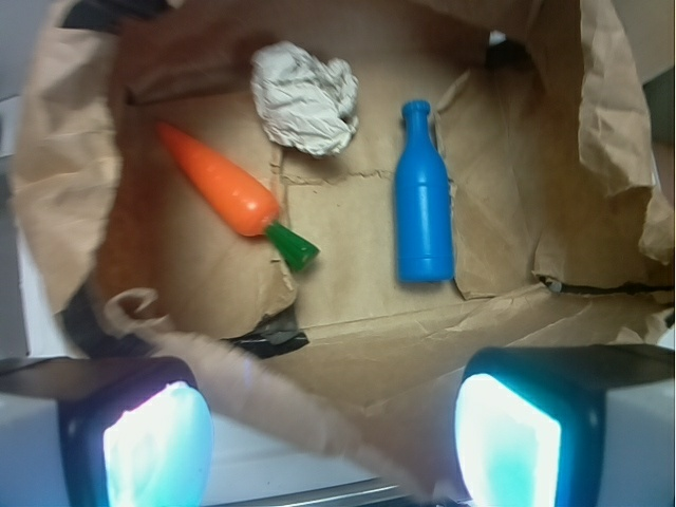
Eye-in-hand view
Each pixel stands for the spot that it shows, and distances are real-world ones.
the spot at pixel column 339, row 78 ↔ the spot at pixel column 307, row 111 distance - 1.4 in.
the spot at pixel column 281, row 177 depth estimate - 8.6 in.
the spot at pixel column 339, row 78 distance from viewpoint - 7.9 in.
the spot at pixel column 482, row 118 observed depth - 8.7 in.
